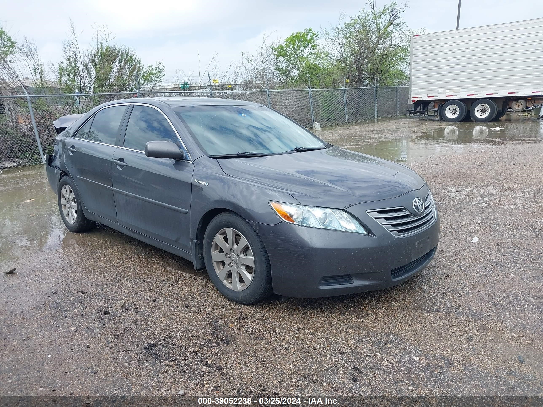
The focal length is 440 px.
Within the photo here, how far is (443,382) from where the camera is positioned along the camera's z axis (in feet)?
8.28

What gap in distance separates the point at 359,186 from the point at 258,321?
125 cm

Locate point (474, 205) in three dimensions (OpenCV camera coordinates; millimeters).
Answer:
(2875, 28, 6270)

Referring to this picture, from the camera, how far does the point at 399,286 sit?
12.3 feet

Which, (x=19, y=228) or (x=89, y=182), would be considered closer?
(x=89, y=182)

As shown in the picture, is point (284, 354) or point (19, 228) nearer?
point (284, 354)

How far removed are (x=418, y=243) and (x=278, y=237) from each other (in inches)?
42.8

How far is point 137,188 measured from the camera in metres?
4.16

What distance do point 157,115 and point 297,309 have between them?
2.26 meters

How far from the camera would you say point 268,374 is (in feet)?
8.68

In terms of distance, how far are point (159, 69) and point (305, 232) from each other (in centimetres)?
1915

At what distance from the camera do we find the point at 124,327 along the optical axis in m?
3.21

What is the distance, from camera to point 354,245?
119 inches

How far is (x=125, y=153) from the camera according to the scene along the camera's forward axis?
4.36 metres

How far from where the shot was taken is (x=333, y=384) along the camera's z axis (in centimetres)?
253

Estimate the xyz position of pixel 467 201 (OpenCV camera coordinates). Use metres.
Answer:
(2.86, -0.02, 6.48)

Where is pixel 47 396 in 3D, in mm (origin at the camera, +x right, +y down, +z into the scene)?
(-1260, 1084, 2486)

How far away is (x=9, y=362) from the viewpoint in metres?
2.82

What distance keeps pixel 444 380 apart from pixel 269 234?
140 cm

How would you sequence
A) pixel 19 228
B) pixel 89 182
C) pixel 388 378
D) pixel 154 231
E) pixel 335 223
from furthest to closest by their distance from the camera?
pixel 19 228 > pixel 89 182 > pixel 154 231 > pixel 335 223 > pixel 388 378

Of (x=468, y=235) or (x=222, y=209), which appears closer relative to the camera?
(x=222, y=209)

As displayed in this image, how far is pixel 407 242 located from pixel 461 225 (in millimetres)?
2533

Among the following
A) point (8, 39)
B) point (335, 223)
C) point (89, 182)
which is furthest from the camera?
point (8, 39)
